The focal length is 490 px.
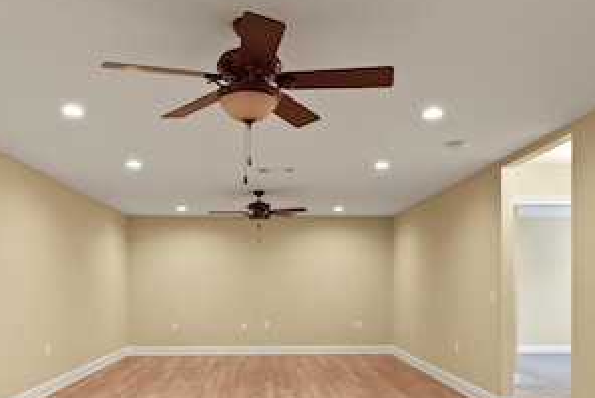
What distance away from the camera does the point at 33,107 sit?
353 centimetres

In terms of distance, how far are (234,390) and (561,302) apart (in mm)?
6883

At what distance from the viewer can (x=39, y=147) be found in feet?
14.9

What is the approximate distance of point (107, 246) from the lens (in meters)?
7.72

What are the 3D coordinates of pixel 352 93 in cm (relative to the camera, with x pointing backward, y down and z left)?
(-338, -66, -35)

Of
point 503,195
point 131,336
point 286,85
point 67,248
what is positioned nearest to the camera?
point 286,85

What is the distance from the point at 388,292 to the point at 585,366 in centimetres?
546

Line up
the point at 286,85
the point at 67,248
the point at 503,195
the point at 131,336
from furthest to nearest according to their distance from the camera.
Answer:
the point at 131,336 > the point at 67,248 > the point at 503,195 > the point at 286,85

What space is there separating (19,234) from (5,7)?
10.9 ft

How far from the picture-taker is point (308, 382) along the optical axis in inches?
240

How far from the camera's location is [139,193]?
6.83 meters

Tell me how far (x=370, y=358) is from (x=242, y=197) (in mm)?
3567

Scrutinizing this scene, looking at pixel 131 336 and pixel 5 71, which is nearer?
pixel 5 71

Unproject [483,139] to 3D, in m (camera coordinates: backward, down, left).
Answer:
(-4.43, -0.47, -1.60)

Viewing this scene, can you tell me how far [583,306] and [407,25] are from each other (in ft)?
8.47

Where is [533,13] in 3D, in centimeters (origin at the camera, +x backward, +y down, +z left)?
(-244, -82, -107)

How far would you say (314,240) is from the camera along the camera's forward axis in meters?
9.04

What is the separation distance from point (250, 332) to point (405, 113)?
19.8 feet

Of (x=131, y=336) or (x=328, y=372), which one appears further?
(x=131, y=336)

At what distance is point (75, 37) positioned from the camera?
2.57 metres

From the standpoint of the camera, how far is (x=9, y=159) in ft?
16.0

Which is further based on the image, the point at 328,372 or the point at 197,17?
the point at 328,372

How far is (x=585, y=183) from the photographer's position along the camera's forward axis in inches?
150
